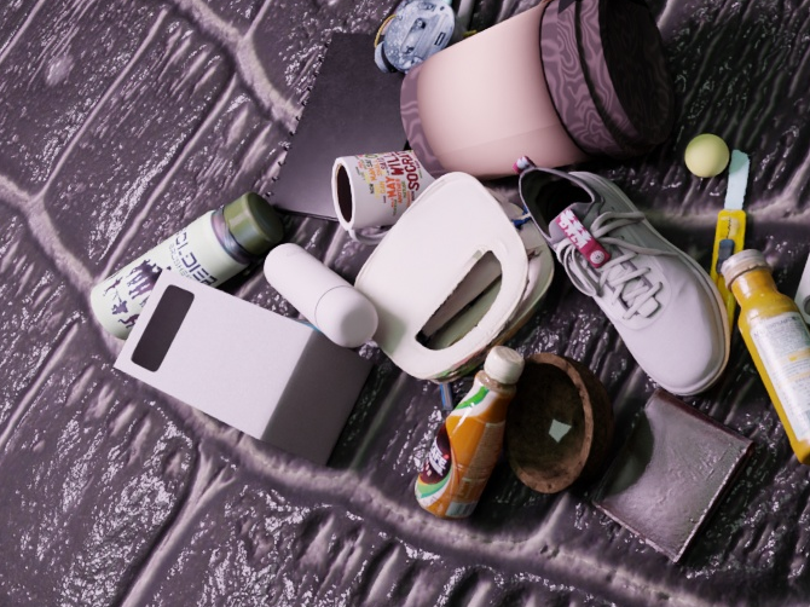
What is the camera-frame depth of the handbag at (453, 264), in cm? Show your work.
Edges: (516, 207), (384, 353)
Physical size across the line of sight ≈ 18.7 cm
Apparent size = √((516 - 384)² + (353 - 207)²) = 197 px
Focal length ≈ 1110 px
Distance from the camera = focal length × physical size / apparent size = 1110 × 18.7 / 197 = 105.4 cm
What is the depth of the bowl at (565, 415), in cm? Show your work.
Edges: (553, 353), (553, 494)
Physical size across the line of sight ≈ 12.5 cm
Apparent size = 494 - 353 = 141 px
Distance from the camera = focal length × physical size / apparent size = 1110 × 12.5 / 141 = 98.4 cm
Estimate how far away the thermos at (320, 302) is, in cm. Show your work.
Edges: (269, 252), (371, 339)
Physical size across the line of sight ≈ 13.4 cm
Apparent size = √((371 - 269)² + (339 - 252)²) = 134 px
Distance from the camera = focal length × physical size / apparent size = 1110 × 13.4 / 134 = 111.0 cm
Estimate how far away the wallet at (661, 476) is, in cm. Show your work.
Edges: (706, 416), (633, 534)
Physical size across the line of sight ≈ 11.8 cm
Apparent size = √((706 - 633)² + (534 - 416)²) = 139 px
Distance from the camera = focal length × physical size / apparent size = 1110 × 11.8 / 139 = 94.2 cm
